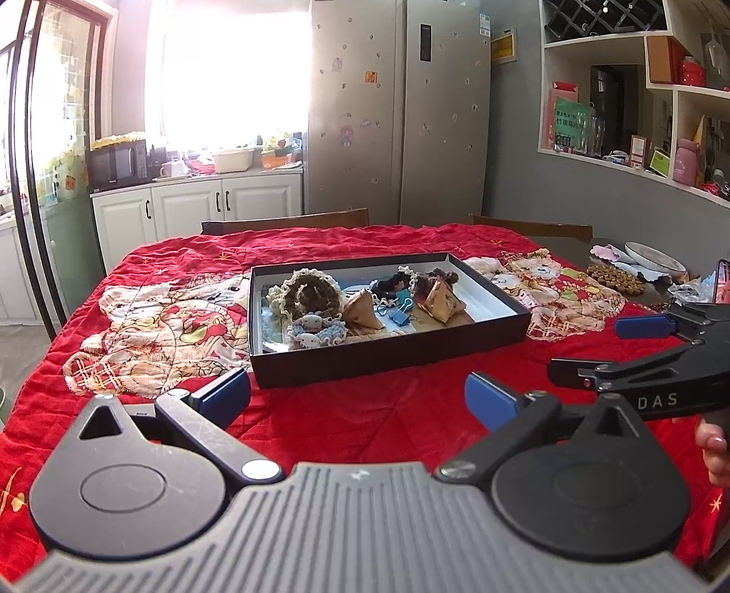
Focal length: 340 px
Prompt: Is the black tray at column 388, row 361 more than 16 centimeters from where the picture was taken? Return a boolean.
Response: True

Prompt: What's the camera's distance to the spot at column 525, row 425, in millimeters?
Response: About 75 millimeters.

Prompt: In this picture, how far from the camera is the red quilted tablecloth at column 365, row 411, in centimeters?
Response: About 28.8 centimeters.

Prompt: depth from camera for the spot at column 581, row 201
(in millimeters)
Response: About 1098 millimeters.

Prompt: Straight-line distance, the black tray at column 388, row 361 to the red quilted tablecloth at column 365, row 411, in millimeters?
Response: About 63 millimeters.

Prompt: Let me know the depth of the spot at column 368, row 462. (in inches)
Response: About 9.4 inches.

